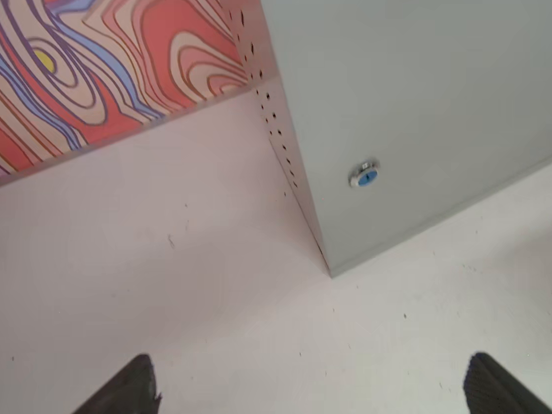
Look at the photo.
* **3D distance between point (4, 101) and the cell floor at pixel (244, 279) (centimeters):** 43.2
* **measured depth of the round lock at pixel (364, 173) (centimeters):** 23.3
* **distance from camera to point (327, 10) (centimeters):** 13.1
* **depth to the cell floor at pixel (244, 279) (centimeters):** 41.3
